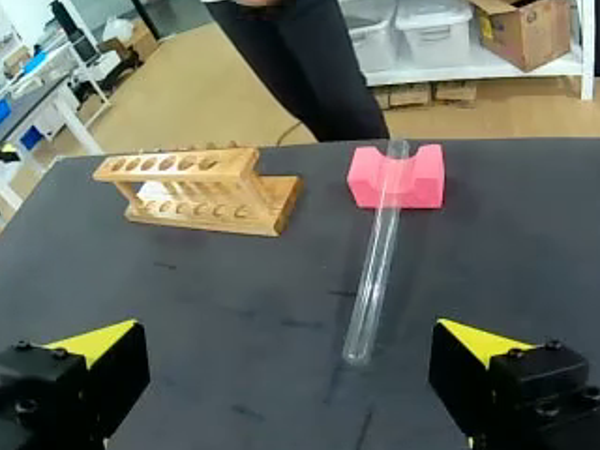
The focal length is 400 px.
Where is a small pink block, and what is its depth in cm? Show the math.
Location: (415, 180)
Endpoints: (349, 176), (443, 176)
Apparent size = 443 - 349 = 94 px
Physical size: about 8.2 cm
Distance = focal length * physical size / apparent size = 400 * 8.2 / 94 = 34.9 cm
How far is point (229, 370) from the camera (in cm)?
29.7
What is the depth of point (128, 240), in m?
0.471
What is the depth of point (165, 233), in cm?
45.0
